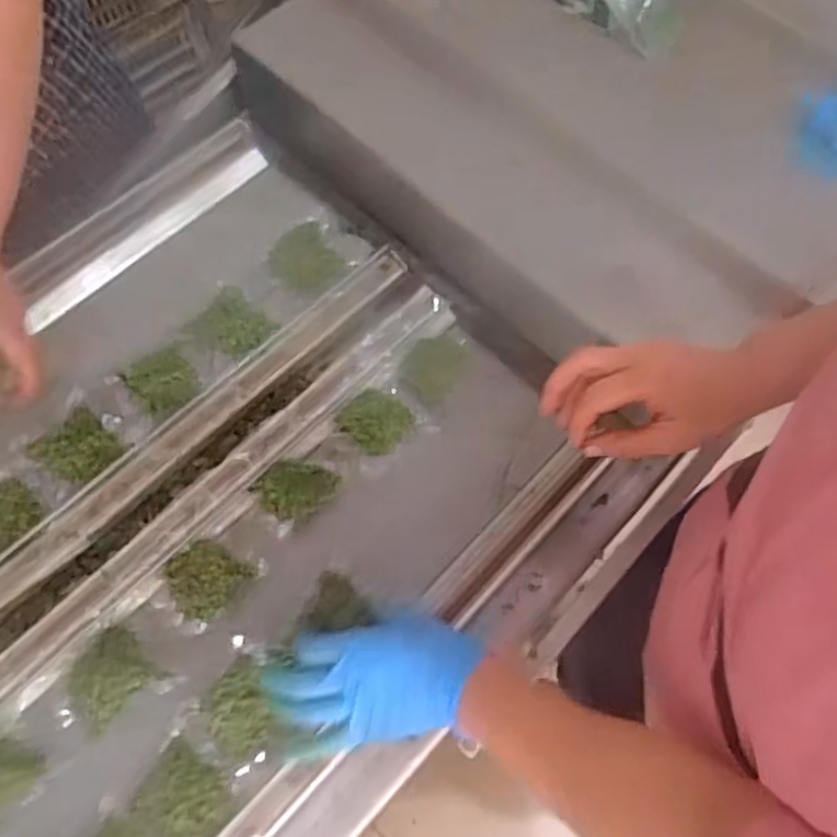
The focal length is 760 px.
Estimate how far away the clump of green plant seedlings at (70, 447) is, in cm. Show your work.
Edges: (48, 474), (105, 422)
Real span ≈ 6.8 cm
Span in the image = √((105 − 48)² + (474 − 422)²) = 77 px
Distance from the camera = focal length × real span / span in the image = 760 × 6.8 / 77 = 67.1 cm
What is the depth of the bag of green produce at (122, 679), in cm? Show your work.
Edges: (68, 709), (146, 645)
Real span ≈ 8.0 cm
Span in the image = √((146 − 68)² + (709 − 645)²) = 101 px
Distance from the camera = focal length × real span / span in the image = 760 × 8.0 / 101 = 60.2 cm
